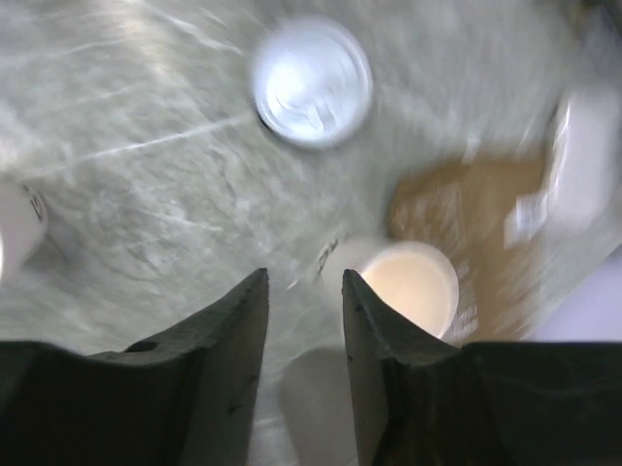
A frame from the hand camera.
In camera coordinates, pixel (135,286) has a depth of 31.5cm.
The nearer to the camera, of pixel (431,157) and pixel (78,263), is pixel (78,263).
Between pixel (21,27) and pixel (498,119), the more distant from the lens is pixel (498,119).
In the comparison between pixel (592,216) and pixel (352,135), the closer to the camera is pixel (352,135).
